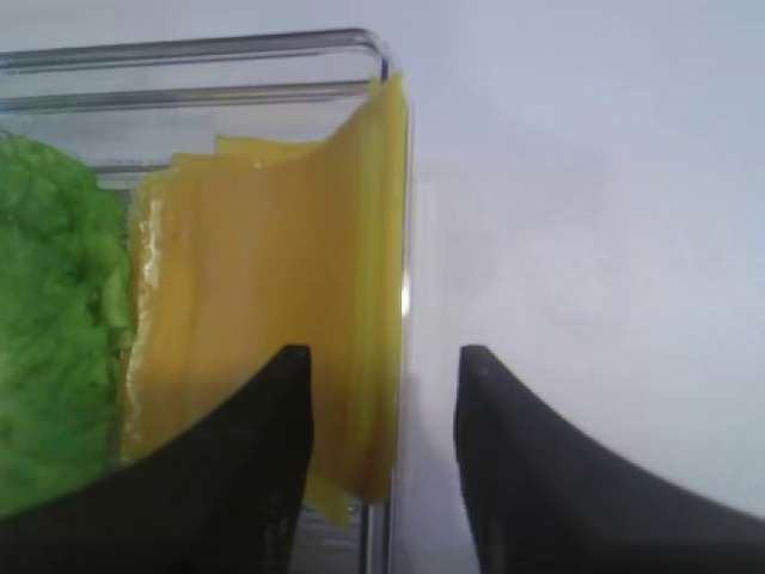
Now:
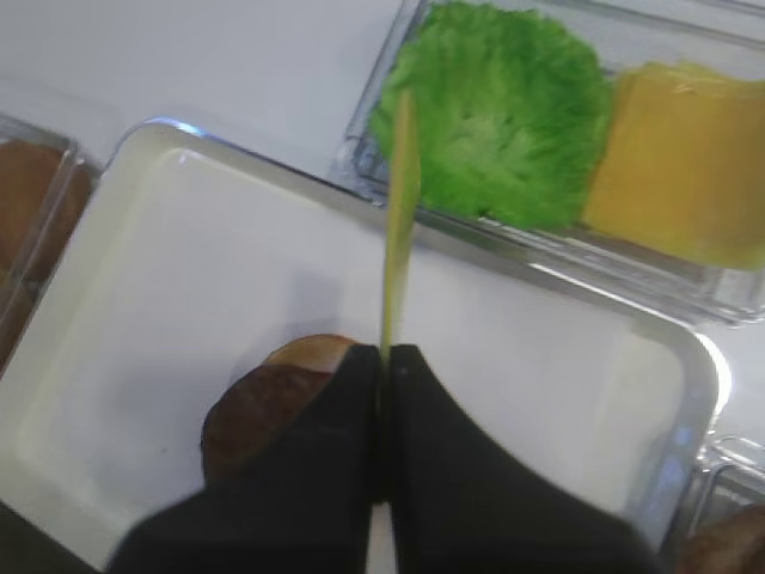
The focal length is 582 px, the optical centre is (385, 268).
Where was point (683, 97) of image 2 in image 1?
[225, 204]
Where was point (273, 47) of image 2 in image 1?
out of view
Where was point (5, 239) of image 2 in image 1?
out of view
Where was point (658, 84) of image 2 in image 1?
[188, 192]
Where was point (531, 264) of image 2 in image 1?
hidden
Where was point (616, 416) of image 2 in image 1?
out of view
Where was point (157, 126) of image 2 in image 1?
out of view
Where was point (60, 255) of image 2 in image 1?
out of view
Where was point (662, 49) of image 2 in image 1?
[185, 132]
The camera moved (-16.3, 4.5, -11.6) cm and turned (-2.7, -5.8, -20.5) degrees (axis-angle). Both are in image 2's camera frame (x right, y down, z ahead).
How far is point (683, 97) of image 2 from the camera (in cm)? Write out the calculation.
Same point in image 1: (225, 204)
Lens distortion: small
Without the rotation = (225, 204) rotated by (2.7, 5.8, 20.5) degrees = (321, 137)
Disparity in x = 321 - 683 = -362 px
Pixels from centre = 321 - 385 = -64 px
Depth = (focal length · move right - pixels from centre · move ahead) / disparity = (582 · (-16.3) - (-64) · (-11.6)) / (-362) = (-9486.6 - 742.4) / (-362) = -10229 / (-362) = 28.3 cm
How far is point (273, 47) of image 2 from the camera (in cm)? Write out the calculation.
Same point in image 1: out of view, so can't triangulate
Estimated depth ≈ 38.4 cm
